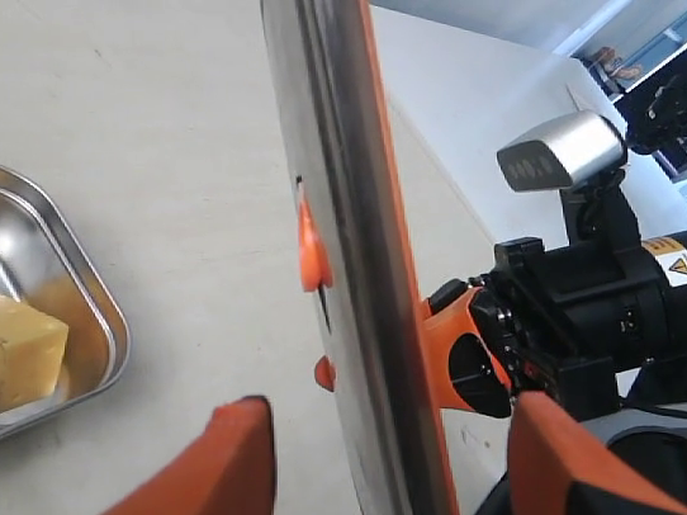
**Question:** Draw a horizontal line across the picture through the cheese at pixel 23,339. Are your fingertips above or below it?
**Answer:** below

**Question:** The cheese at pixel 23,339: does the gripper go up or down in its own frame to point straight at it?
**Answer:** down

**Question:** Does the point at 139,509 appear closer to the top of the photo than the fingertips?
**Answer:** no

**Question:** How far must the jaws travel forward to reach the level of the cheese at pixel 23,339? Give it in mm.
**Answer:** 189

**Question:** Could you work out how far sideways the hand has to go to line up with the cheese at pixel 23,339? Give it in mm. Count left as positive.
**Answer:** 187

